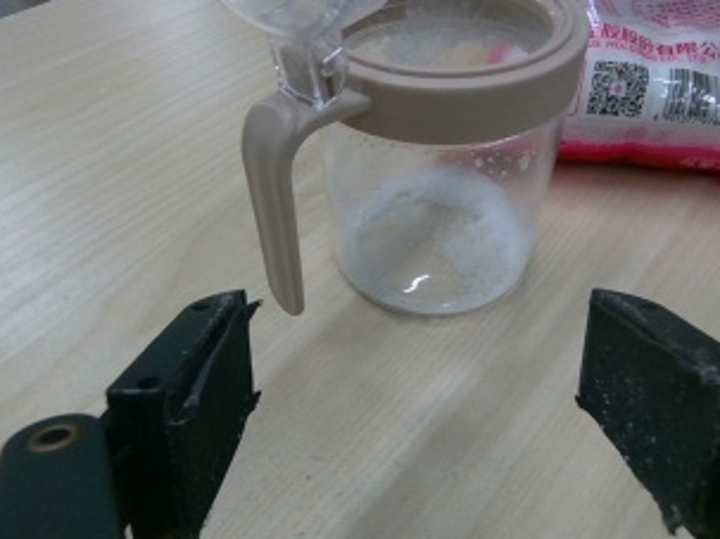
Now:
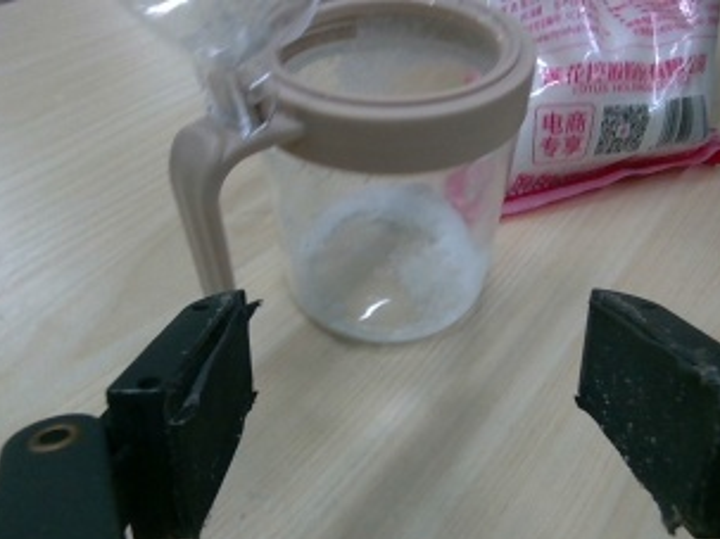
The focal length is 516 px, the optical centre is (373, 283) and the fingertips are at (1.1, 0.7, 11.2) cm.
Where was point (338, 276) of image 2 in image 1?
[385, 252]
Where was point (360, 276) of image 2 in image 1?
[405, 252]
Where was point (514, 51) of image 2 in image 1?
[568, 24]
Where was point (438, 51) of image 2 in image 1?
[486, 28]
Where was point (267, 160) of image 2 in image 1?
[325, 136]
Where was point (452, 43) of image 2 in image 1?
[500, 21]
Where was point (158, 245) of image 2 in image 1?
[209, 227]
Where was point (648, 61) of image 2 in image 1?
[695, 43]
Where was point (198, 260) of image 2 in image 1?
[264, 234]
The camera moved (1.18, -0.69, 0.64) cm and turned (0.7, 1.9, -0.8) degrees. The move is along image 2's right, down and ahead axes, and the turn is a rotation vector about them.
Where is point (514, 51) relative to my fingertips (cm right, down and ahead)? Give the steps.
Same point in image 1: (568, 24)
Lens distortion: small
With the camera's turn undone = (568, 24) rotated by (-0.7, -1.9, 0.8) degrees = (551, 37)
Disparity in x = 551 - 514 = 37 px
Pixels from centre = 551 - 373 = 178 px
Depth = (focal length * move right - pixels from centre * move ahead) / disparity = (516 * 1.18 - 178 * 0.64) / 37 = (608.88 - 113.92) / 37 = 494.96 / 37 = 13.4 cm
Right of the camera = (x - centre x) * depth / focal length = (514 - 373) * 13.4 / 516 = 3.7 cm
Down from the camera = (y - centre y) * depth / focal length = (51 - 283) * 13.4 / 516 = -6.0 cm
Offset = (right, down, depth) - fingertips = (3.7, -6.0, 13.4) - (1.1, 0.7, 11.2) = (2.6, -6.7, 2.2) cm
If I closed now, would that point be between the fingertips? no
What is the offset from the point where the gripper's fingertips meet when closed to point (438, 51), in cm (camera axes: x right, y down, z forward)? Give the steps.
Same point in image 1: (486, 28)
Lens distortion: small
With the camera's turn undone = (486, 28) rotated by (-0.7, -1.9, 0.8) degrees = (471, 39)
Disparity in x = 471 - 438 = 33 px
Pixels from centre = 471 - 373 = 98 px
Depth = (focal length * move right - pixels from centre * move ahead) / disparity = (516 * 1.18 - 98 * 0.64) / 33 = (608.88 - 62.72) / 33 = 546.16 / 33 = 16.6 cm
Right of the camera = (x - centre x) * depth / focal length = (438 - 373) * 16.6 / 516 = 2.1 cm
Down from the camera = (y - centre y) * depth / focal length = (51 - 283) * 16.6 / 516 = -7.5 cm
Offset = (right, down, depth) - fingertips = (2.1, -7.5, 16.6) - (1.1, 0.7, 11.2) = (1.0, -8.2, 5.4) cm
If I closed now, would that point be between the fingertips? no
